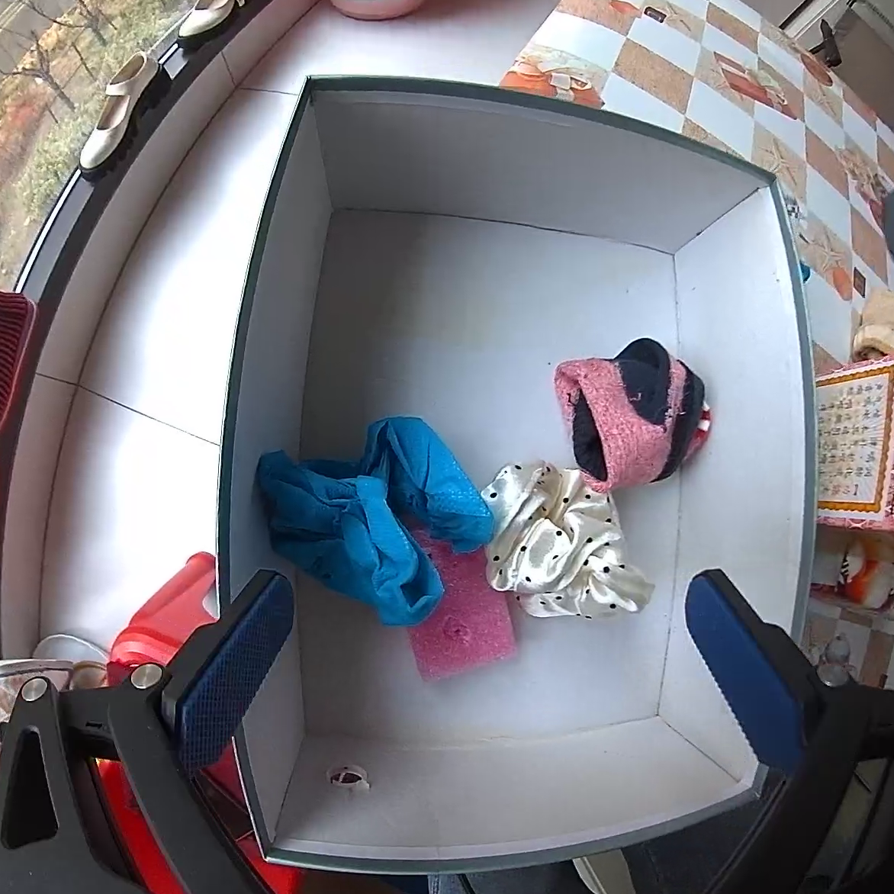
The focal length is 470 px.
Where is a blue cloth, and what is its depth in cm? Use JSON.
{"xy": [332, 514], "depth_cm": 14.3}
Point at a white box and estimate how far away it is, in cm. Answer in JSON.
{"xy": [451, 239], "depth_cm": 22.2}
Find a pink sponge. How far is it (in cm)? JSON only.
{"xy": [468, 631], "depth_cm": 19.2}
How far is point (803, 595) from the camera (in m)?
0.145
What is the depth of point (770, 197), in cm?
16.1
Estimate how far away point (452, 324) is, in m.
0.220
